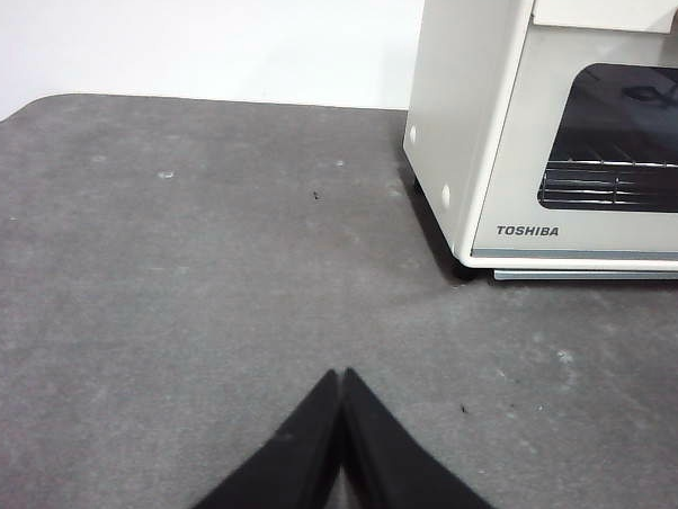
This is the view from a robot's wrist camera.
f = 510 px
Is the surface at (387, 471) at less than 0.043 meters from the camera?
no
Compute the depth of the surface at (82, 163) in camera coordinates. Roughly is fine. Reply in plain English.
As far as I can tell, the surface at (82, 163) is 0.50 meters from the camera.
Which sits in front relative to the camera, the surface at (417, 124) or the surface at (634, 273)? Reply in plain English.
Of the surface at (417, 124) and the surface at (634, 273), the one in front from the camera's view is the surface at (634, 273).
Camera-to-surface at (248, 178) range? Roughly is fine. Reply in plain English.
The surface at (248, 178) appears at a camera distance of 0.50 meters.
which is deeper the surface at (234, 252) or the surface at (526, 212)
Reply in plain English.
Seen from the camera, of the surface at (234, 252) and the surface at (526, 212) the further one is the surface at (234, 252).
In the actual world, the surface at (234, 252) is how far from the surface at (248, 178)? Roughly is fine. Reply in plain English.
A string stretched from the surface at (234, 252) to the surface at (248, 178) would measure 0.14 meters.
